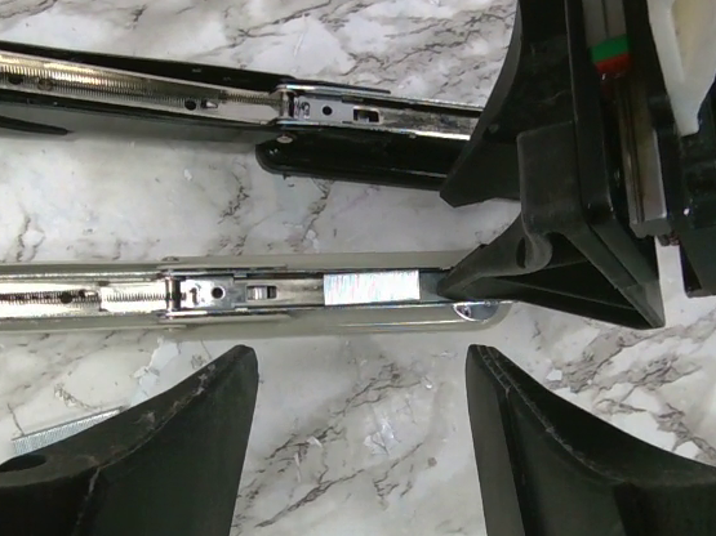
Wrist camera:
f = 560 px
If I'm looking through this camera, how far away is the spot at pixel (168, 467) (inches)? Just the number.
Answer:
3.4
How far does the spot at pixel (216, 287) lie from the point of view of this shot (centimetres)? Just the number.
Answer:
20.3
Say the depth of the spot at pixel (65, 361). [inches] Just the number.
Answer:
8.3
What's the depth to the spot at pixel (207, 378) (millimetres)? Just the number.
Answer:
116
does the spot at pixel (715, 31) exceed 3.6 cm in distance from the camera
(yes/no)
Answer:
Yes
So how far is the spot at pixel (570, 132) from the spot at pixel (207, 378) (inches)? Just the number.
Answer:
3.4
